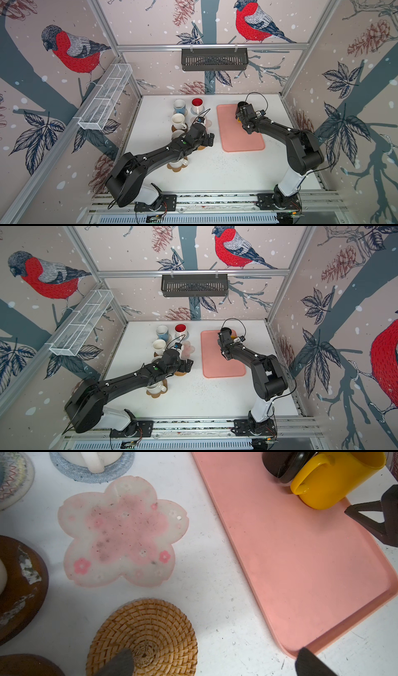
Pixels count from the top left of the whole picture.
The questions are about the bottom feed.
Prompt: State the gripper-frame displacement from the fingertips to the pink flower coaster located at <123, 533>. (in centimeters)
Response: left 11.1, up 1.6, forward 14.8

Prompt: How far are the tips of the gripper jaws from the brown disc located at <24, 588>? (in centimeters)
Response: 19.8

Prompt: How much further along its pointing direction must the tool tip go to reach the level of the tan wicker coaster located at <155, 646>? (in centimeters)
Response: 6.2

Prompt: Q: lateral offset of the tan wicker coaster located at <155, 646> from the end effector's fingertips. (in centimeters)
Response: left 6.0

